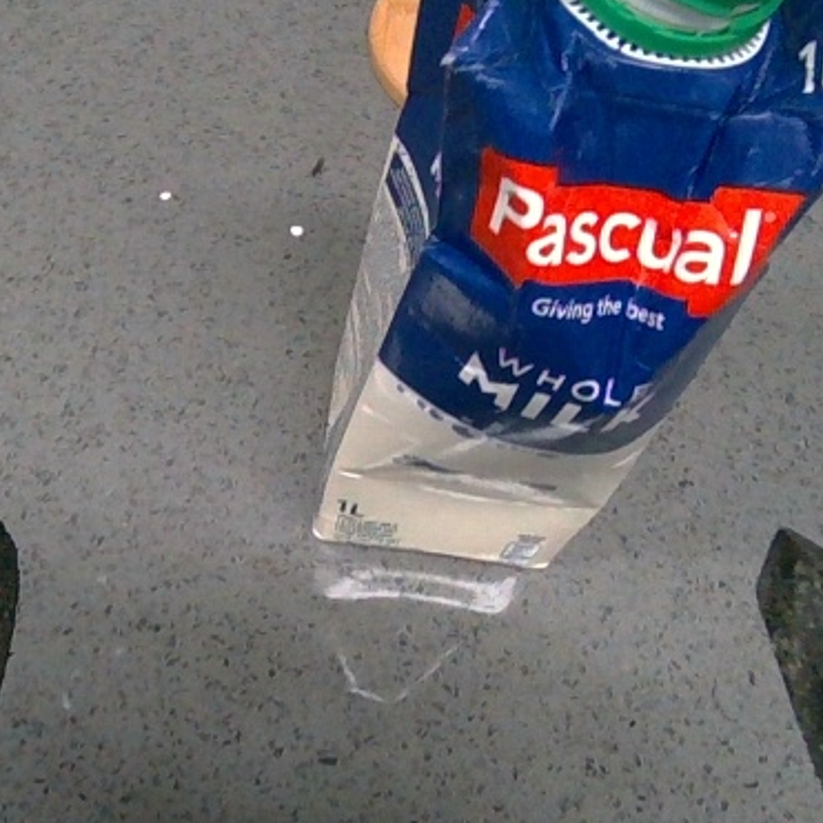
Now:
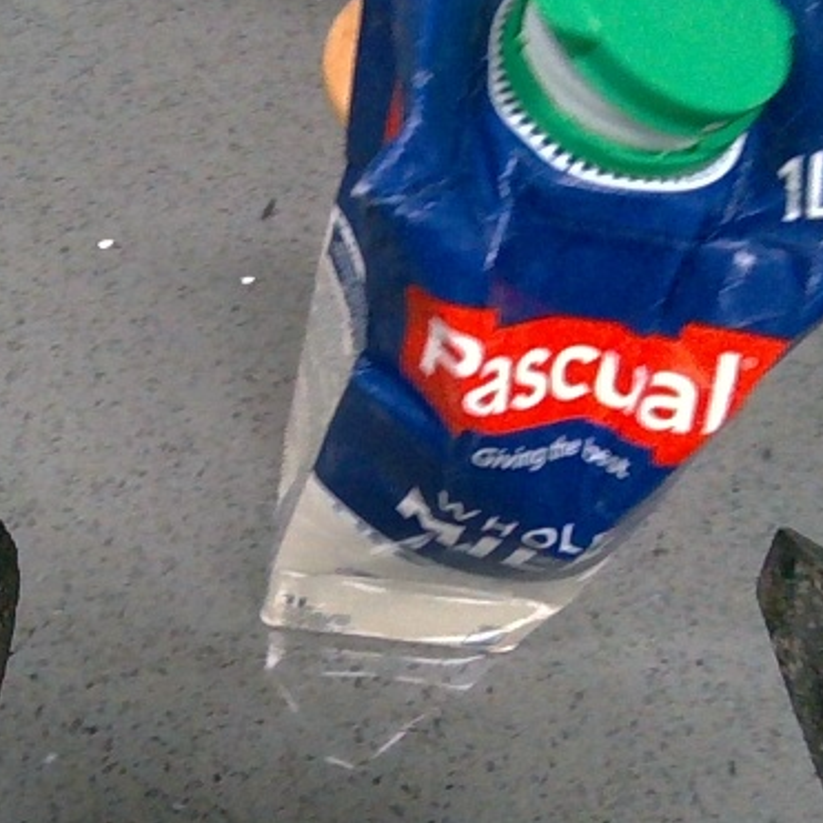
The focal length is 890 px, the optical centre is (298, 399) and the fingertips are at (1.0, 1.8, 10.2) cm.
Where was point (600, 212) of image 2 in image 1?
[645, 87]
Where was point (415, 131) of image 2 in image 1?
[494, 11]
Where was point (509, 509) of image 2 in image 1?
[559, 361]
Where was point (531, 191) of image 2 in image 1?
[588, 67]
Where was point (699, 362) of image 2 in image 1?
[727, 220]
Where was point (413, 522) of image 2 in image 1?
[473, 387]
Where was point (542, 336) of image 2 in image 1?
[593, 200]
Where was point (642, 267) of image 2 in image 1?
[680, 137]
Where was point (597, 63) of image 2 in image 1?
out of view
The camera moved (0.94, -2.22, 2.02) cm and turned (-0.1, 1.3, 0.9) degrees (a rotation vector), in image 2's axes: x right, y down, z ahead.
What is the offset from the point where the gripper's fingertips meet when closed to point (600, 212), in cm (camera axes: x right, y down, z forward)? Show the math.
In image 1: (645, 87)
Lens distortion: small
Corrected for the turn = (645, 87) rotated by (0.1, -1.3, -0.9) degrees = (617, 83)
Shift in y = 83 − 212 = -129 px
Pixels from centre = 83 − 399 = -316 px
Depth = (focal length × move down − pixels from centre × move ahead) ÷ shift = (890 × (-2.22) − (-316) × 2.02) ÷ (-129) = (-1975.8 − (-638.32)) ÷ (-129) = -1337.48 ÷ (-129) = 10.4 cm
Right of the camera = (x − centre x) × depth ÷ focal length = (600 − 298) × 10.4 ÷ 890 = 3.5 cm
Down from the camera = (y − centre y) × depth ÷ focal length = (212 − 399) × 10.4 ÷ 890 = -2.2 cm
From the fingertips = (right, down, depth) − fingertips = (3.5, -2.2, 10.4) − (1.0, 1.8, 10.2) = (2.5, -4.0, 0.2) cm
Is that point where the fingertips would close? no
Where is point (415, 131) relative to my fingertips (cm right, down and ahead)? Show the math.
In image 1: (494, 11)
Lens distortion: small
Corrected for the turn = (494, 11) rotated by (0.1, -1.3, -0.9) degrees = (467, 8)
Shift in y = 8 − 131 = -123 px
Pixels from centre = 8 − 399 = -391 px
Depth = (focal length × move down − pixels from centre × move ahead) ÷ shift = (890 × (-2.22) − (-391) × 2.02) ÷ (-123) = (-1975.8 − (-789.82)) ÷ (-123) = -1185.98 ÷ (-123) = 9.6 cm
Right of the camera = (x − centre x) × depth ÷ focal length = (415 − 298) × 9.6 ÷ 890 = 1.3 cm
Down from the camera = (y − centre y) × depth ÷ focal length = (131 − 399) × 9.6 ÷ 890 = -2.9 cm
From the fingertips = (right, down, depth) − fingertips = (1.3, -2.9, 9.6) − (1.0, 1.8, 10.2) = (0.3, -4.7, -0.6) cm
Is that point where the fingertips would close? no
